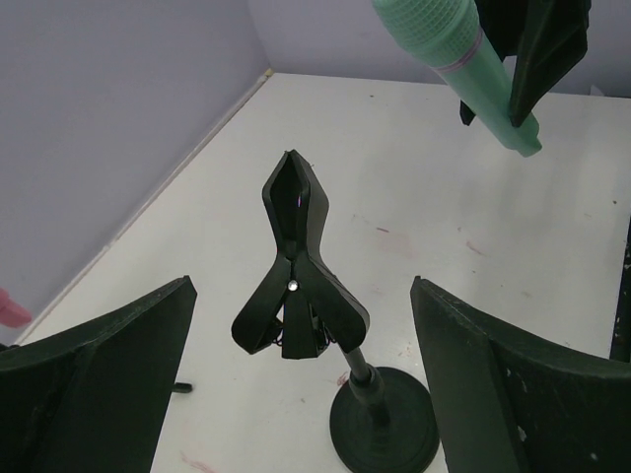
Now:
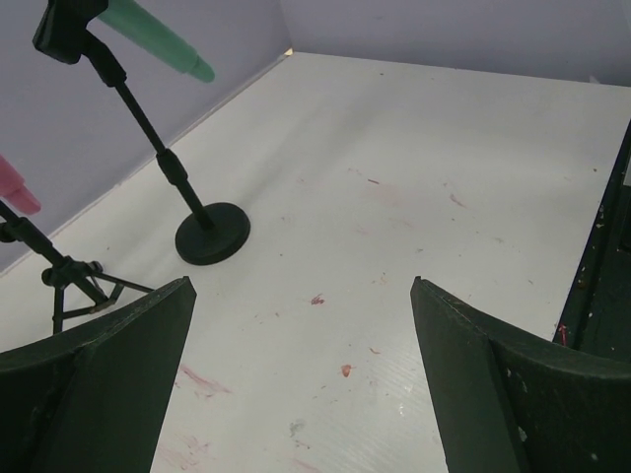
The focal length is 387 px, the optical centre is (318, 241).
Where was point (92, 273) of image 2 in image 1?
hidden
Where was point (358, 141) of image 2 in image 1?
[359, 180]
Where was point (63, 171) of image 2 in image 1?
[46, 245]
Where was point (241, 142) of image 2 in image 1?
[232, 187]
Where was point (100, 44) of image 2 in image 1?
moved
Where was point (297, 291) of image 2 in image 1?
[319, 370]
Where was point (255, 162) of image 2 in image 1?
[252, 211]
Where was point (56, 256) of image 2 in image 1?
hidden
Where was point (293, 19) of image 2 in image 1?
[270, 38]
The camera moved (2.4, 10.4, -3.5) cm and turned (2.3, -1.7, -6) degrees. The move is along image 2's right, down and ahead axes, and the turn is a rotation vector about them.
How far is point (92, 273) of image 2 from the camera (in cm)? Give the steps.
Same point in image 1: hidden, so can't triangulate
Depth ≈ 44.8 cm
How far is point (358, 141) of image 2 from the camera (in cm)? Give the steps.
Same point in image 1: (359, 180)
Lens distortion: small
With the camera's turn undone = (359, 180) rotated by (-2.3, 1.7, 6) degrees = (376, 201)
Shift in y = 201 - 141 = 60 px
Pixels from centre = 201 - 241 = -40 px
Depth = (focal length * move down - pixels from centre * move ahead) / shift = (387 * 10.4 - (-40) * (-3.5)) / 60 = (4024.8 - 140) / 60 = 3884.8 / 60 = 64.7 cm
